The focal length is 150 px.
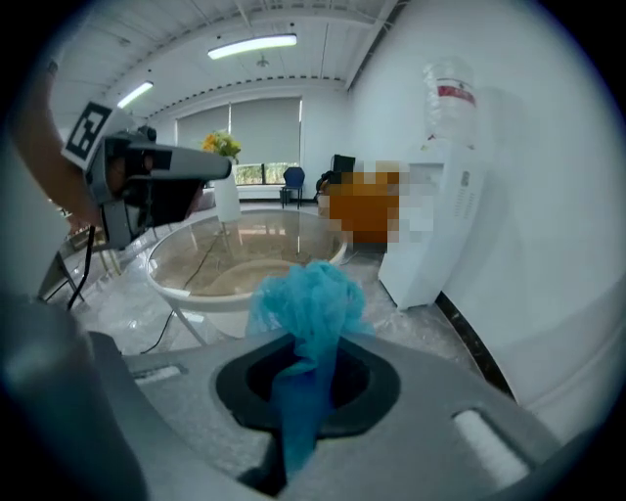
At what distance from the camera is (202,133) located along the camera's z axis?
2640 millimetres

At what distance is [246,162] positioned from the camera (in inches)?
127.84

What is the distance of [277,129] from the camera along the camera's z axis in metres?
2.897

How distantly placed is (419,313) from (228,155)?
3.862 feet

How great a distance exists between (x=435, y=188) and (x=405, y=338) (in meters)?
0.690

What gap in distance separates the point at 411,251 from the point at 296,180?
285.1 cm

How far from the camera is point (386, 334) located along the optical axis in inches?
23.94

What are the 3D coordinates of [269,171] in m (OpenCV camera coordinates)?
(-1.150, -2.023, 3.457)

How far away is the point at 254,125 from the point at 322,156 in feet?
6.028

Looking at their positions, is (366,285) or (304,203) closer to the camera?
(366,285)

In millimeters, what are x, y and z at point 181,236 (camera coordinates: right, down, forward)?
(-469, -48, 416)

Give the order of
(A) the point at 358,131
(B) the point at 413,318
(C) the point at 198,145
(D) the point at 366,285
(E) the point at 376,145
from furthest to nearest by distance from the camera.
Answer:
(C) the point at 198,145 → (A) the point at 358,131 → (E) the point at 376,145 → (D) the point at 366,285 → (B) the point at 413,318

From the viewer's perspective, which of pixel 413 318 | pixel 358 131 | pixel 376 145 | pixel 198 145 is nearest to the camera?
pixel 413 318

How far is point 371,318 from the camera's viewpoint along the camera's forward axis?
0.696m

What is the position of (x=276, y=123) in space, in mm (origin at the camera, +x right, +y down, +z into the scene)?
(-900, -3020, 2827)

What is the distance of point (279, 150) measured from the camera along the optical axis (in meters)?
3.152

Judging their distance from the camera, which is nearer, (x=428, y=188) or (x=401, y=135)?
(x=428, y=188)

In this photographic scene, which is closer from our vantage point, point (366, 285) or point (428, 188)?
point (428, 188)

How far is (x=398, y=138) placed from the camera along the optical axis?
111.3 cm

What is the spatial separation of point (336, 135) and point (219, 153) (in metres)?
3.585

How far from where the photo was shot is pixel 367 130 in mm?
1829

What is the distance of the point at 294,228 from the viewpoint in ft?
1.956

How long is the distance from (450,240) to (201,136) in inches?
198.77
